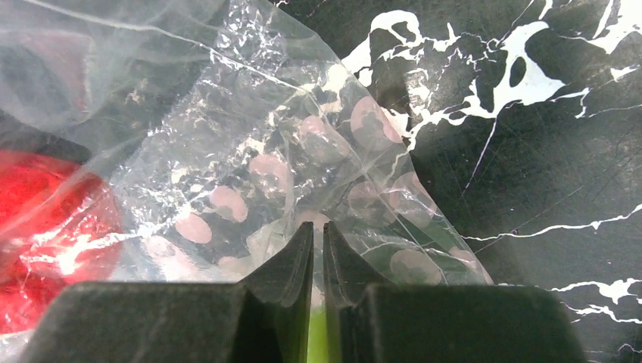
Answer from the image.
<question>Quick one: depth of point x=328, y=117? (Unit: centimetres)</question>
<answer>Around 16 centimetres.</answer>
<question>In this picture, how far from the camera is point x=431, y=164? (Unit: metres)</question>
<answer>Around 0.15 metres.</answer>
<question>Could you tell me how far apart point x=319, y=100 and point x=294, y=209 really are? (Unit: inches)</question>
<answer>Around 2 inches.</answer>
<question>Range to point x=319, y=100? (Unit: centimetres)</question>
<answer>Around 16 centimetres.</answer>
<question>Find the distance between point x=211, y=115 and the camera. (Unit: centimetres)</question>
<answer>Around 18 centimetres.</answer>
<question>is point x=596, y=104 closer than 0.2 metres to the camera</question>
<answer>Yep.</answer>
